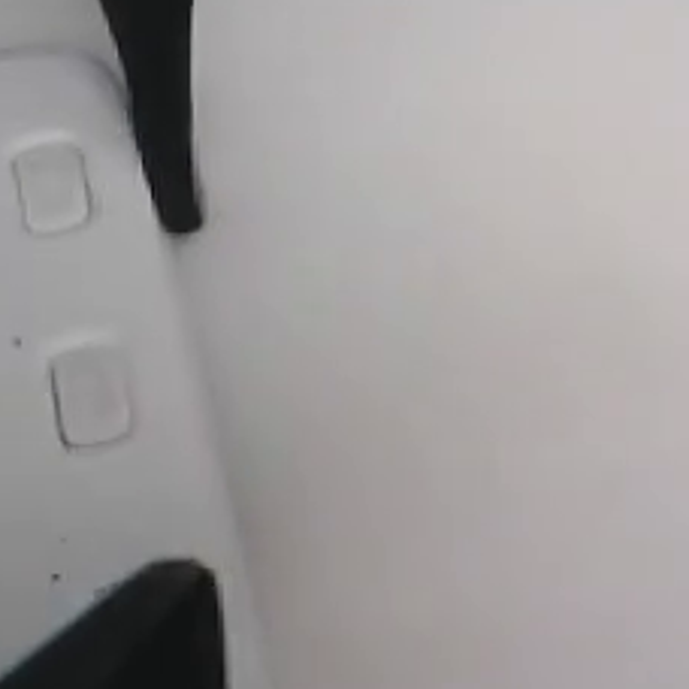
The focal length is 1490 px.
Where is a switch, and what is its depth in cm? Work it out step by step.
Location: (89, 376)
Endpoints: (57, 401), (132, 391)
Size in pixels = sqrt((132 - 57)^2 + (401 - 391)^2) = 76 px
True size: about 1.2 cm
Depth = focal length * true size / size in pixels = 1490 * 1.2 / 76 = 23.5 cm
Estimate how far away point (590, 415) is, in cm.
27.7
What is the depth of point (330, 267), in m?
0.289
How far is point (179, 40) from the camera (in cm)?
25.1
